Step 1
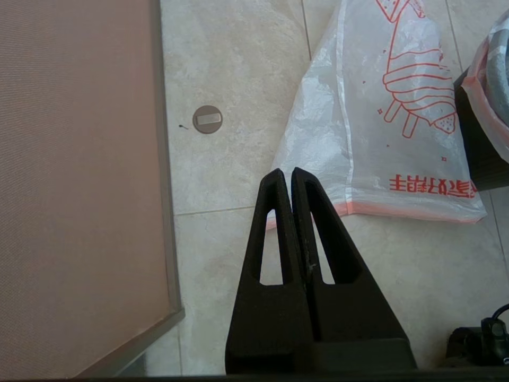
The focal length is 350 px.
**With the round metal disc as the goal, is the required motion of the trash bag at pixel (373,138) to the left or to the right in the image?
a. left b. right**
a. left

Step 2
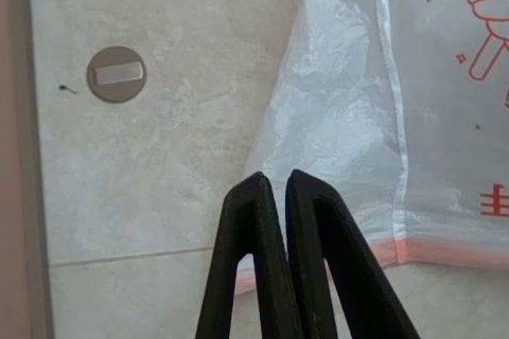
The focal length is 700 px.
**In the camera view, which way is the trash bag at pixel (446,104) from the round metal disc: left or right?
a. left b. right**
b. right

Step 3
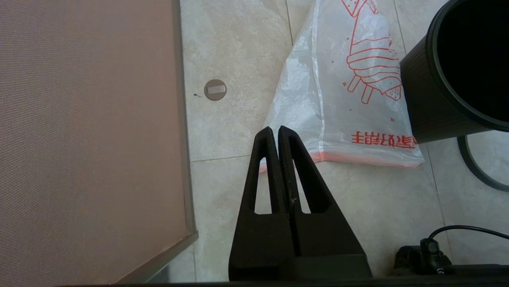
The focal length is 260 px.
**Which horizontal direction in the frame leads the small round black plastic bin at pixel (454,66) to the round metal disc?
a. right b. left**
b. left

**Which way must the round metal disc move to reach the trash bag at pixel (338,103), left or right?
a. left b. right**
b. right

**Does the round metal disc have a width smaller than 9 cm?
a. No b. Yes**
b. Yes

